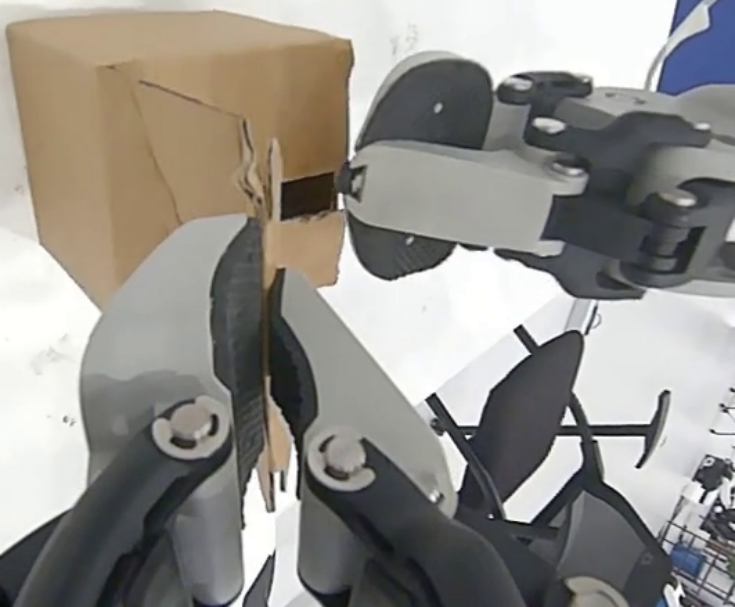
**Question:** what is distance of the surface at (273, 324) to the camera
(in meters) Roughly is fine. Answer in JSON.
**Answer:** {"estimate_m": 0.12}

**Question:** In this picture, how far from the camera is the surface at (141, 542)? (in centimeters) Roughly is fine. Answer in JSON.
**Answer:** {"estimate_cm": 8}

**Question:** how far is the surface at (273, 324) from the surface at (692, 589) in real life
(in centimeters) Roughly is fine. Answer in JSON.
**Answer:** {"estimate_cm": 874}

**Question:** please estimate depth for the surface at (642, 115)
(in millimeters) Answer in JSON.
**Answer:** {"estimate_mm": 165}

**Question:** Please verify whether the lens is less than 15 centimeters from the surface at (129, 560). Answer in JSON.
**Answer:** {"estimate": true}

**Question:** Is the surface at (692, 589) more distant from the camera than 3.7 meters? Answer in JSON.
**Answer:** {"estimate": true}

